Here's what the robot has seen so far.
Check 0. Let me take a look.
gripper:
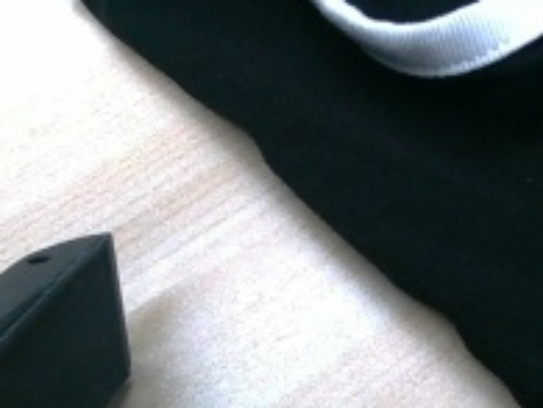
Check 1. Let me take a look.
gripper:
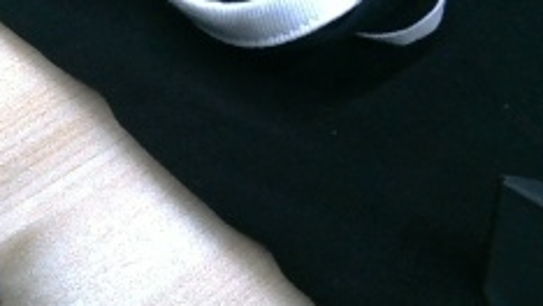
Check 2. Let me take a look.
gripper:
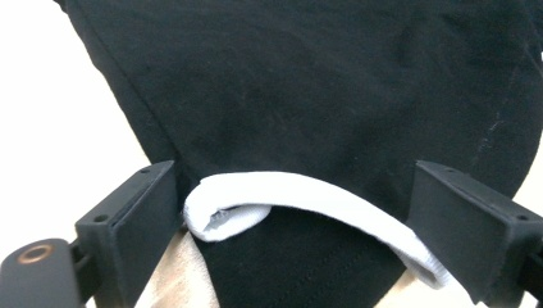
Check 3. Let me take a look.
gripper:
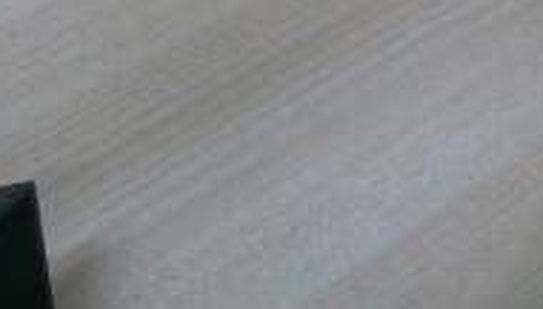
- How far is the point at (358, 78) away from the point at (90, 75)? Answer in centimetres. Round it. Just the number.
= 5
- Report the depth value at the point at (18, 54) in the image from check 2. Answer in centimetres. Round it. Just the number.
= 14
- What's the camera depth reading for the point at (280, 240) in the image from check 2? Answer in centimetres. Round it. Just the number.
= 10
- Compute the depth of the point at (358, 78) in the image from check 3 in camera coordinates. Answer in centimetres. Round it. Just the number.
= 12
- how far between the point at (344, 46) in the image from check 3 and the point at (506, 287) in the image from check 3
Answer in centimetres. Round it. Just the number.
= 5
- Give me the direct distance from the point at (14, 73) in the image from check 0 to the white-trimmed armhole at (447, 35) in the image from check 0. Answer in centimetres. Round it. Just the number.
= 9
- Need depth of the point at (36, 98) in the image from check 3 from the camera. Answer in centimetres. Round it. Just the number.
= 12
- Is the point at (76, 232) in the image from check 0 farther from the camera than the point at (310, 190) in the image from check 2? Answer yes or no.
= yes
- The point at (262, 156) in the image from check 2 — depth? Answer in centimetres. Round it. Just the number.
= 12
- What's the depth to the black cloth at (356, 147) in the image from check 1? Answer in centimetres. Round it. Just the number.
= 10
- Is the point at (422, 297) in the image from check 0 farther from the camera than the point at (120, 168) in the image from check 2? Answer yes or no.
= no
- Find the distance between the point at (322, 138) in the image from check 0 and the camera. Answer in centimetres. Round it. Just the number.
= 10
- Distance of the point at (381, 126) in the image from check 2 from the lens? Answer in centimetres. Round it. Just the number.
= 14
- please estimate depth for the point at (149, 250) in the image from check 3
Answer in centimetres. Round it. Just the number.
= 10
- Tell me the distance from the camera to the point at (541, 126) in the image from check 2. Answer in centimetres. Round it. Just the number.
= 15
